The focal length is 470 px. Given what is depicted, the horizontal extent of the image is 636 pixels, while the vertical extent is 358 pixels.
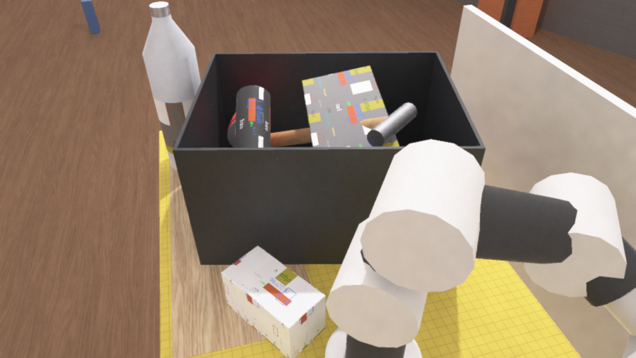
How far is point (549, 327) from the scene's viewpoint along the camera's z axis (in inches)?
25.29

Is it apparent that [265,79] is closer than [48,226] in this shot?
Yes

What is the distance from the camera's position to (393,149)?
595 mm

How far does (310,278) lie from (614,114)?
0.529 m

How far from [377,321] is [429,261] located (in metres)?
0.105

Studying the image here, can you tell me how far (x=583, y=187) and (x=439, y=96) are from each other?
1.146 feet

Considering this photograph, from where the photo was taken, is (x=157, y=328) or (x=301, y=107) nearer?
(x=301, y=107)

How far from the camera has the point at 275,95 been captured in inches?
34.53

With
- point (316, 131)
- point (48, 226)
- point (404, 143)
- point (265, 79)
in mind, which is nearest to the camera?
point (316, 131)

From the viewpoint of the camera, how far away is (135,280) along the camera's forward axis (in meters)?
1.639

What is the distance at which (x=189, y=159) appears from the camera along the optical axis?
604 mm

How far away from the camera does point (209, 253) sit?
716mm

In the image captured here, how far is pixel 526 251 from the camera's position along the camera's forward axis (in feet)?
1.421

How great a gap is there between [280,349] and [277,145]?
1.171 ft

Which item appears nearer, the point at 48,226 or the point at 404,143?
the point at 404,143

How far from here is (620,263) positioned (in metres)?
0.449

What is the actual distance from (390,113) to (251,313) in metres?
0.473

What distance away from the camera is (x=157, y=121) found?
8.074 feet

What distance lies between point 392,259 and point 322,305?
0.798 ft

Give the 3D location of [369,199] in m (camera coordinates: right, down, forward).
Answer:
(0.072, 0.029, 0.649)

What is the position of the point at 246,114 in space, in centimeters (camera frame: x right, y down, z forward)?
(-10.6, -9.5, 69.2)

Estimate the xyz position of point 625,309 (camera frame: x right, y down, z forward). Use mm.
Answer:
(308, 131, 467)

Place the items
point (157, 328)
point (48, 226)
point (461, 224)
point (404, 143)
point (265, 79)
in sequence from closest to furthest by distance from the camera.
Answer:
1. point (461, 224)
2. point (265, 79)
3. point (404, 143)
4. point (157, 328)
5. point (48, 226)
